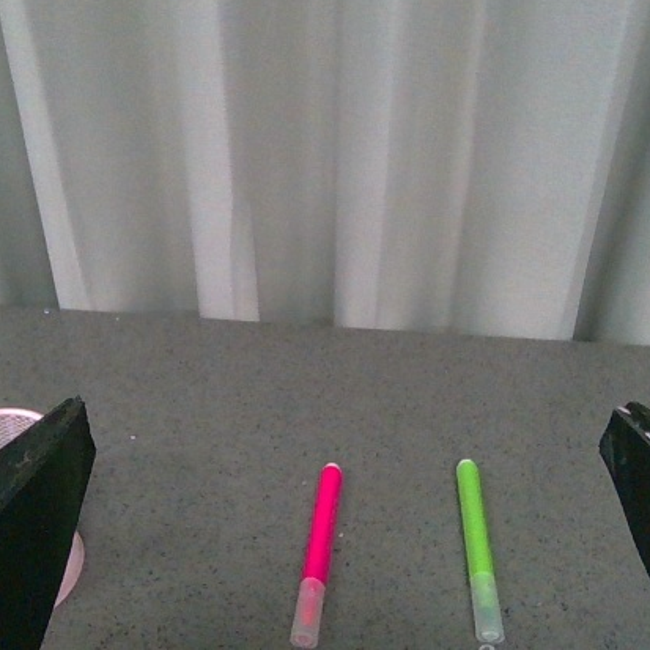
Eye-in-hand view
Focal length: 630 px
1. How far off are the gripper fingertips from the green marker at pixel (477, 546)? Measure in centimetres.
35.7
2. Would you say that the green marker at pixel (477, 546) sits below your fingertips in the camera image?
yes
